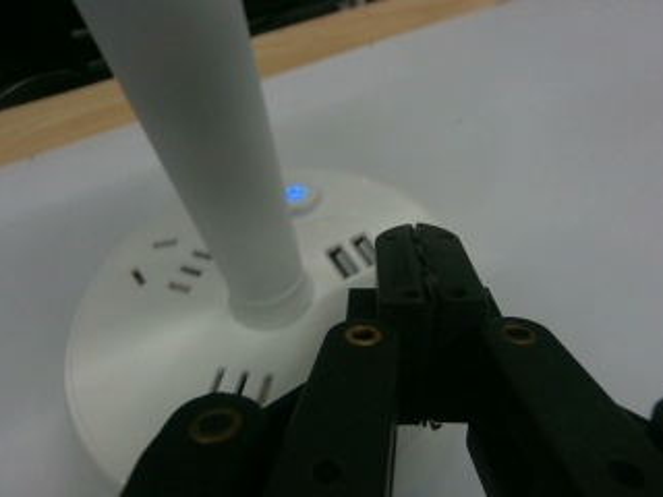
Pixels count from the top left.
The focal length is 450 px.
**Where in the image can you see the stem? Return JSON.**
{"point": [212, 156]}

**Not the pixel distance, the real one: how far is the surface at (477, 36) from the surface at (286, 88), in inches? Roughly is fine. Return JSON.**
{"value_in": 5}

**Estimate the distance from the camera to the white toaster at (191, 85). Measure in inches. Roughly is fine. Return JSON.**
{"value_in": null}

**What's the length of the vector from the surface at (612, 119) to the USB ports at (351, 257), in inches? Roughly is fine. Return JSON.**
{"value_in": 7}

